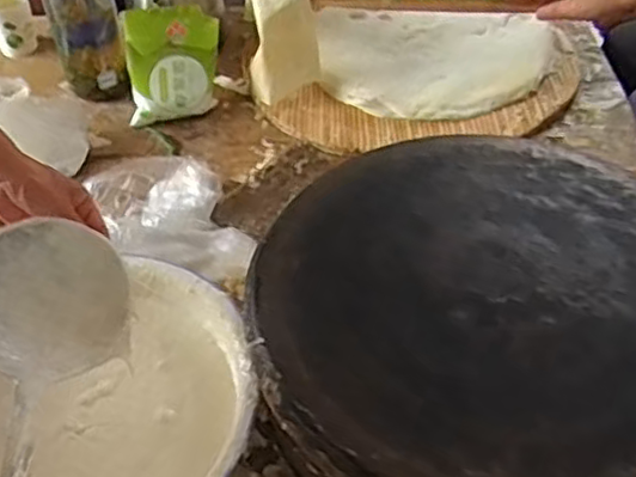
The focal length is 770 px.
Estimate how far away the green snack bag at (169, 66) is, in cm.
96.8
